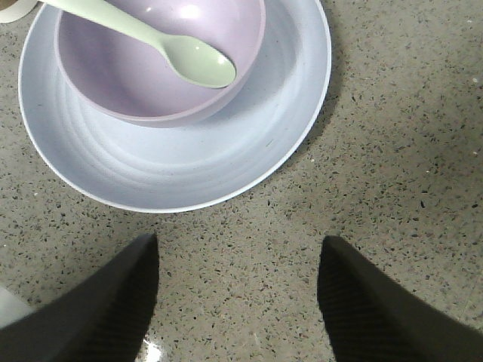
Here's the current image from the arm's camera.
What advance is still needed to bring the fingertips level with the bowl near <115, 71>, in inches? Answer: 6.9
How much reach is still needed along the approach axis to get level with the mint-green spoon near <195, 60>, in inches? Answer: 7.0
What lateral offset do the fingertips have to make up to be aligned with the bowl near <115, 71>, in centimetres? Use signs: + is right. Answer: -8.8
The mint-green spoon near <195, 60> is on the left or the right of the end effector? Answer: left
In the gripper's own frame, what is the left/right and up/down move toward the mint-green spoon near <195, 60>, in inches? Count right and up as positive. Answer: [-1.2, 1.8]
